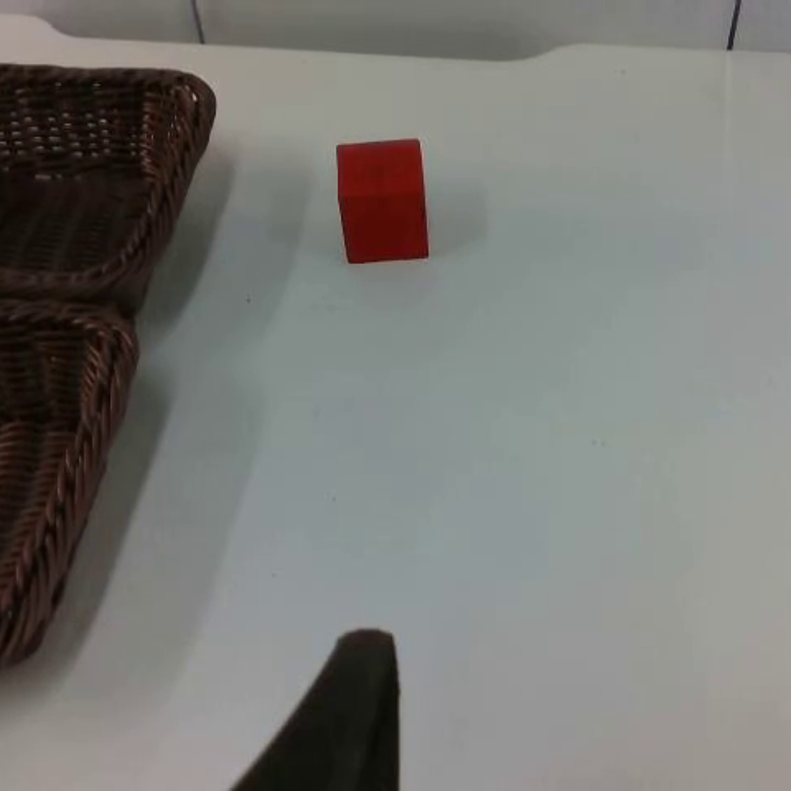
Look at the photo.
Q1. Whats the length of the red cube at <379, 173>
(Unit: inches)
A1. 2.6 inches end to end.

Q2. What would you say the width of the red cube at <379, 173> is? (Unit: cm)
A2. Roughly 4.6 centimeters.

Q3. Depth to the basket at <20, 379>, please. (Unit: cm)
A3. Close to 48.8 centimeters.

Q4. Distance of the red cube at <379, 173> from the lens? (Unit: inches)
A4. Maybe 22.1 inches.

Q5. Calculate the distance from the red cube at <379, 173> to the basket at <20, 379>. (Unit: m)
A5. 0.218 meters or so.

